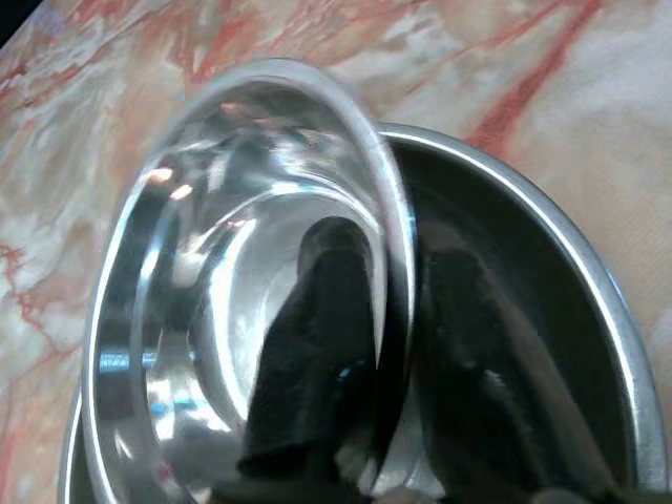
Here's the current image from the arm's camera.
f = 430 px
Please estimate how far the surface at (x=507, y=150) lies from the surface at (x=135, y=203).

149 millimeters

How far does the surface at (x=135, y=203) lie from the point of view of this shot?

170 millimeters

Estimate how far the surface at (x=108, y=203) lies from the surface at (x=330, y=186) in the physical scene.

215 millimeters

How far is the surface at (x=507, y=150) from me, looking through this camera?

162 millimeters

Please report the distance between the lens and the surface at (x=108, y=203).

292 millimeters

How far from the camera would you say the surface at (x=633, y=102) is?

146 millimeters

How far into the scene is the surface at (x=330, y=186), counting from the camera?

145 millimeters

